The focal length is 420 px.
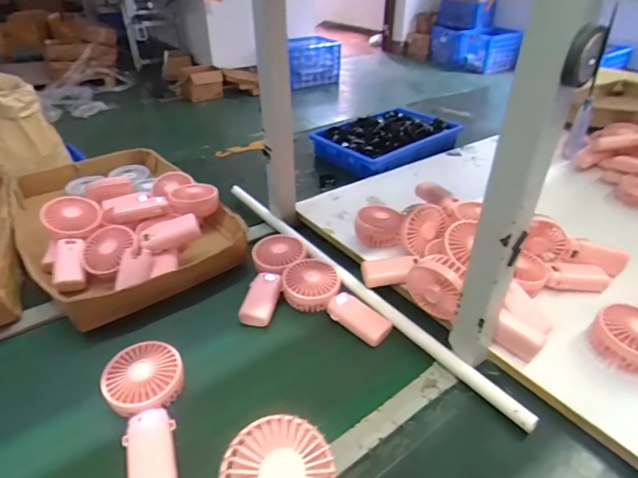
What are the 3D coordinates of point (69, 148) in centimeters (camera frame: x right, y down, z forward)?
(-112.5, -41.0, 189.4)

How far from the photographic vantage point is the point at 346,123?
1076 millimetres

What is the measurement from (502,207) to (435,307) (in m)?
0.214

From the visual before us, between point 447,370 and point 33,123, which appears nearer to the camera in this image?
point 447,370

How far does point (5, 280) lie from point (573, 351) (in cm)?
79.8

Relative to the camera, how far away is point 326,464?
0.328 metres

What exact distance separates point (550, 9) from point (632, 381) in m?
0.440

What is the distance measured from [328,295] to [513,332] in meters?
0.253

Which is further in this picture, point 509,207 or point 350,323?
point 350,323

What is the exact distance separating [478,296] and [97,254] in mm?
565

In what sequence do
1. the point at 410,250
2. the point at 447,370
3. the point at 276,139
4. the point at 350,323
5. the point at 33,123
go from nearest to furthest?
the point at 447,370
the point at 350,323
the point at 410,250
the point at 276,139
the point at 33,123

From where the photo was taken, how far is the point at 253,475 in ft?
1.005

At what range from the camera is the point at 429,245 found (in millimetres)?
646

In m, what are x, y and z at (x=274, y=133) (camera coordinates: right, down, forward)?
(-0.076, -0.181, 0.713)

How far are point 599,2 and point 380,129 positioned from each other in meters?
0.832

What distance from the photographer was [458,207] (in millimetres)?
645

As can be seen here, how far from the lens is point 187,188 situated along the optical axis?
77.9 cm

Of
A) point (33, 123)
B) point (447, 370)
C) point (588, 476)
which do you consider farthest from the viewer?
point (33, 123)

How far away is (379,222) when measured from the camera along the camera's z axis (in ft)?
2.288

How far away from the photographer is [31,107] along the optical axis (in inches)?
63.14

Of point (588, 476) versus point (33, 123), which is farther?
point (33, 123)

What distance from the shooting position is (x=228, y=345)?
0.603 m

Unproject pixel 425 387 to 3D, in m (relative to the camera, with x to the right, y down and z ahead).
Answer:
(0.134, 0.186, 0.518)
